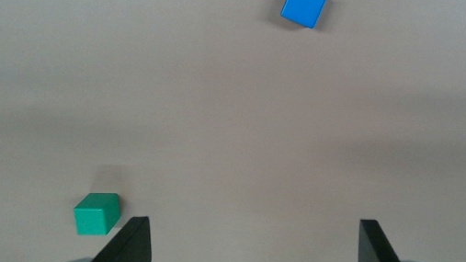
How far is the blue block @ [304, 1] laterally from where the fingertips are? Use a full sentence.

Relative to the jaws, the side-to-side position of the blue block @ [304, 1] is 45 millimeters to the right.

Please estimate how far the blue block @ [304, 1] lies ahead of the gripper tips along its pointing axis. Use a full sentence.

Ignoring sideways offset, the blue block @ [304, 1] is ahead of the fingertips along the tool axis by 339 millimeters.

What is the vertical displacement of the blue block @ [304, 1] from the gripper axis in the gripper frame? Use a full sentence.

In the eye-in-hand camera, the up/down gap between the gripper's aim and the blue block @ [304, 1] is 154 millimeters up.

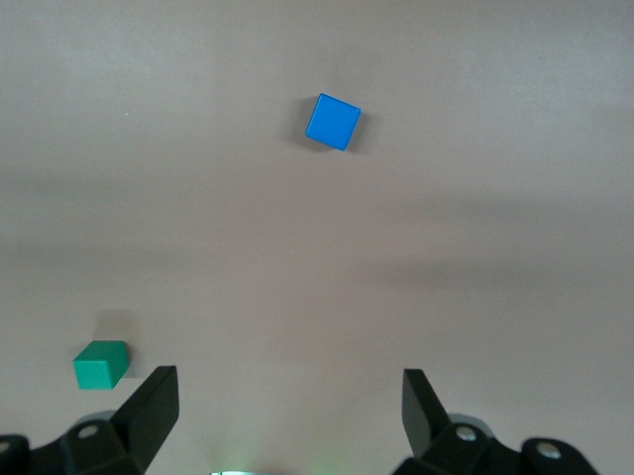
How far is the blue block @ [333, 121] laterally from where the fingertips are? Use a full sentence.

Relative to the jaws, the side-to-side position of the blue block @ [333, 121] is 29 millimeters to the right.

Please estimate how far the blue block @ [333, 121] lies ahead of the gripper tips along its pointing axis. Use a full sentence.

Ignoring sideways offset, the blue block @ [333, 121] is ahead of the fingertips along the tool axis by 288 millimeters.

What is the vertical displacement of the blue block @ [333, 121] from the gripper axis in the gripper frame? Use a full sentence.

In the eye-in-hand camera, the up/down gap between the gripper's aim and the blue block @ [333, 121] is 160 millimeters up.

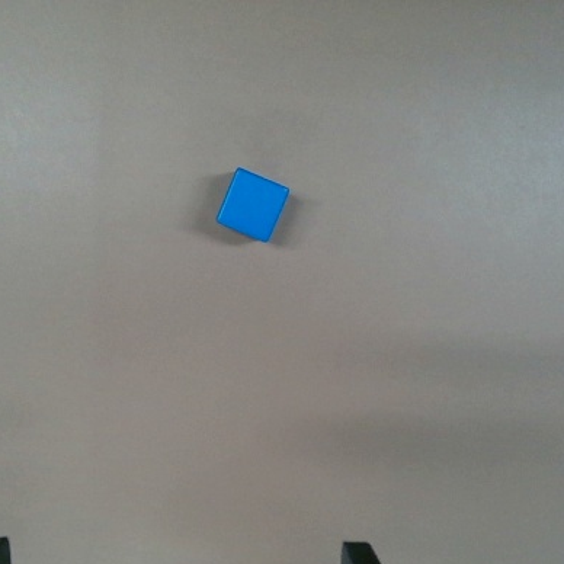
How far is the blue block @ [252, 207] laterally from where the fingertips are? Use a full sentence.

Relative to the jaws, the side-to-side position of the blue block @ [252, 207] is 43 millimeters to the right.

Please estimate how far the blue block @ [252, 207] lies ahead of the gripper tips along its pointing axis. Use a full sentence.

Ignoring sideways offset, the blue block @ [252, 207] is ahead of the fingertips along the tool axis by 341 millimeters.

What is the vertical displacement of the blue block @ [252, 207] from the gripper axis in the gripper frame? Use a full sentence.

In the eye-in-hand camera, the up/down gap between the gripper's aim and the blue block @ [252, 207] is 146 millimeters up.

